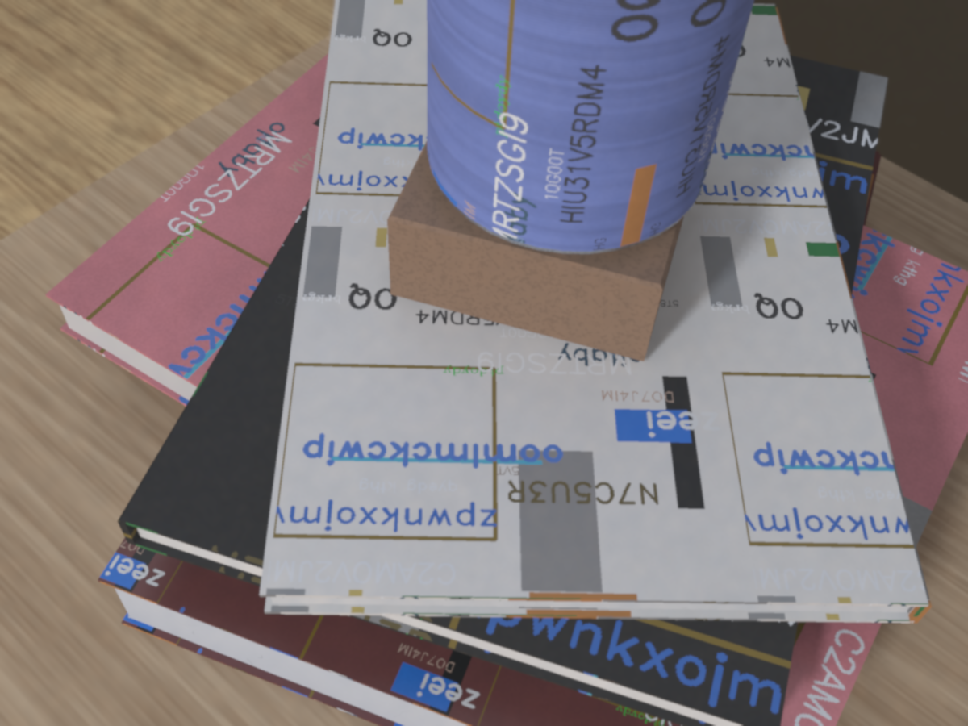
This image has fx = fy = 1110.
- Looking at this photo, what's the depth of the book @ (573, 436)?
A) 10.0 inches B) 14.3 inches
- A) 10.0 inches
- Need depth of pixel (494, 152) from the camera.
A) 19.4 inches B) 8.9 inches
- B) 8.9 inches
- How far from the book @ (573, 436) is pixel (924, 669)?
A) 4.7 inches B) 2.4 inches C) 0.6 inches D) 1.2 inches
- A) 4.7 inches
- Would you say pixel (715, 605) or pixel (924, 669) is farther from the camera?
A) pixel (715, 605) B) pixel (924, 669)
- B) pixel (924, 669)
- Estimate how far from the lens pixel (617, 667) is.
A) 16.6 inches B) 30.4 inches C) 5.0 inches D) 9.1 inches
- D) 9.1 inches
- How far away from the viewer does pixel (615, 681) sit?
A) 9.0 inches B) 17.1 inches C) 4.8 inches D) 2.5 inches
- A) 9.0 inches
- Need depth of pixel (71, 369) from the camera.
A) 19.9 inches B) 13.2 inches
- B) 13.2 inches
